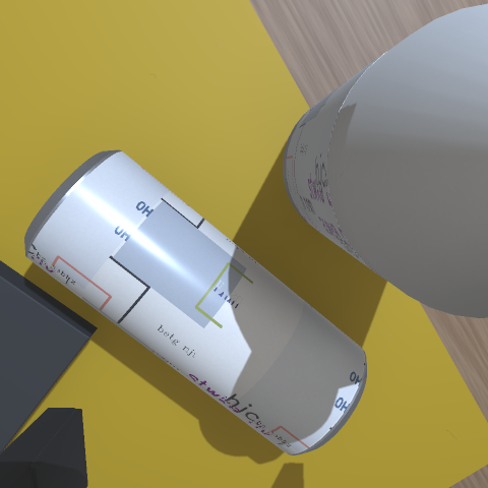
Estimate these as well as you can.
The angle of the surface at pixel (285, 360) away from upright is 71°.
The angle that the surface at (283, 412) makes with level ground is 16°.
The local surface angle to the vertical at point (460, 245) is 28°.
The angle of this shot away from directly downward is 8°.
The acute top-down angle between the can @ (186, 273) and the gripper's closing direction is 41°.
